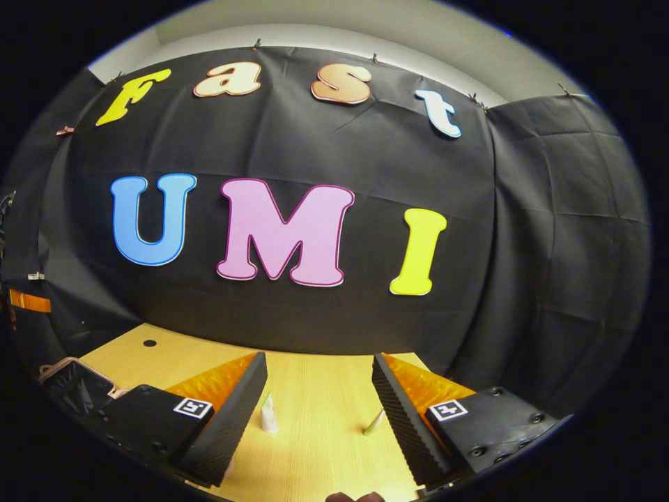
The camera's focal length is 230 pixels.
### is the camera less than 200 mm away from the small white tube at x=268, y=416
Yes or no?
No

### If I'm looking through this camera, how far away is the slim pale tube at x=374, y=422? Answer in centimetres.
32.9 cm

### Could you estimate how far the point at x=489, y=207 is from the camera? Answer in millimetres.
704 mm

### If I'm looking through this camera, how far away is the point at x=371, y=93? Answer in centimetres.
55.3 cm

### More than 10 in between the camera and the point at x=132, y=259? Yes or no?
Yes

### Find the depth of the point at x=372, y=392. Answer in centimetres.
51.1 cm

